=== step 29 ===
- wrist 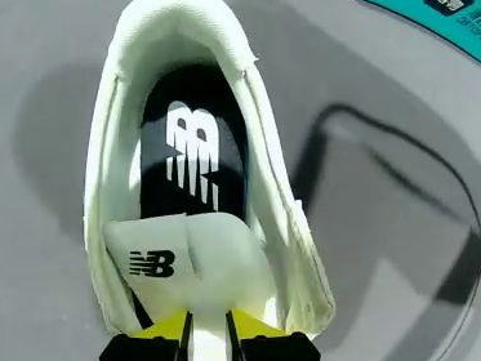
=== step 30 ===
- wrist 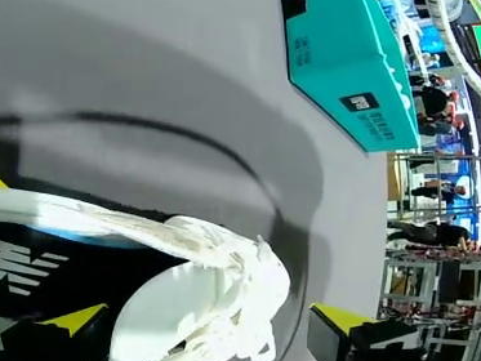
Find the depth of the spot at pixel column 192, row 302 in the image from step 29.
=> 10.2 cm, roughly.
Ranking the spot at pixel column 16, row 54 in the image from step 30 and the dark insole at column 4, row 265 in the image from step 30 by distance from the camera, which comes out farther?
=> Probably the spot at pixel column 16, row 54 in the image from step 30.
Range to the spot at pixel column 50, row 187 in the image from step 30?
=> I'd say 14.4 cm.
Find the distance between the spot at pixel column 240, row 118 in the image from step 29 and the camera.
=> Looks like 14.3 cm.
